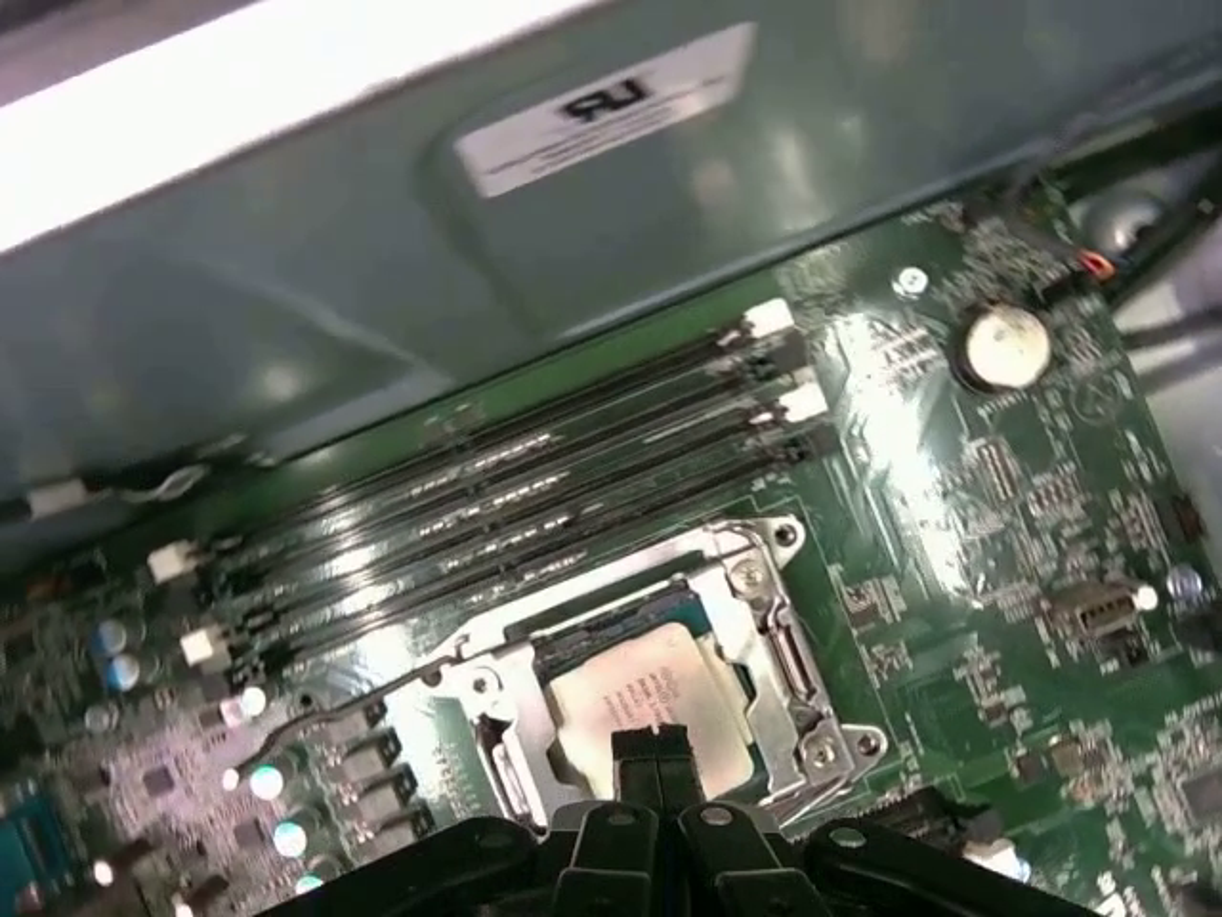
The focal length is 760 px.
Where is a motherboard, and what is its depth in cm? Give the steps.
Pixel: (846, 516)
Opposite edges: (62, 558), (1205, 558)
Apparent size = 1205 - 62 = 1143 px
True size ≈ 28.6 cm
Distance = focal length * true size / apparent size = 760 * 28.6 / 1143 = 19.0 cm
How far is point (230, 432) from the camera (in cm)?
15.6
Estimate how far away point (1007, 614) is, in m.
0.187
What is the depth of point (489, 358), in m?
0.174
